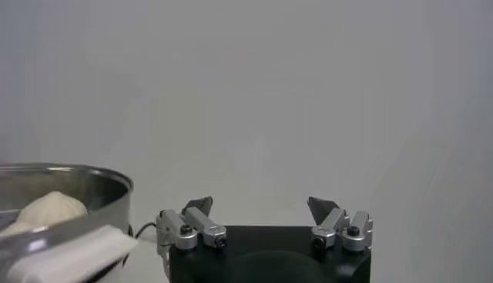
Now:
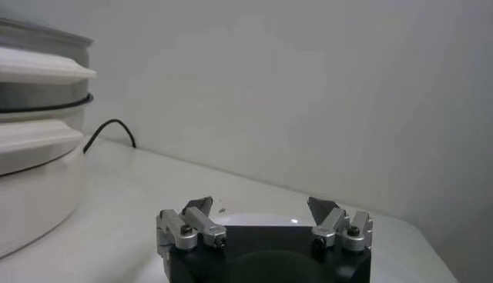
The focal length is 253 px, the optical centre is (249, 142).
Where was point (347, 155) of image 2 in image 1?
[391, 256]
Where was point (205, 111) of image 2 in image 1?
[236, 211]
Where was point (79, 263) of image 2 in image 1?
out of view
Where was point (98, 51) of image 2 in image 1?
[134, 156]
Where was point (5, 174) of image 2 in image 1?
out of view
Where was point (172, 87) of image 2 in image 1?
[202, 188]
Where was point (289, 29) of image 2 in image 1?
[313, 132]
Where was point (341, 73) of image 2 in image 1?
[372, 172]
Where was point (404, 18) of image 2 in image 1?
[428, 117]
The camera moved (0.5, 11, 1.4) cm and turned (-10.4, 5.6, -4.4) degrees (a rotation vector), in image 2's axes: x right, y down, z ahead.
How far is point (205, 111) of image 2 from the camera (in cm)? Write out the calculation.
Same point in image 1: (236, 211)
Lens distortion: small
Corrected for the turn = (236, 211) rotated by (10.4, -5.6, 4.4) degrees = (208, 162)
Parallax in y = 162 − 111 = 51 px
Pixels from centre = 162 − 142 = 20 px
Depth = (focal length × move down − pixels from centre × move ahead) ÷ parallax = (253 × 11 − 20 × 1.4) ÷ 51 = (2783 − 28) ÷ 51 = 2755 ÷ 51 = 54.0 cm
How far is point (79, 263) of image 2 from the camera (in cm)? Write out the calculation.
Same point in image 1: out of view, so can't triangulate
Estimated depth ≈ 25.7 cm
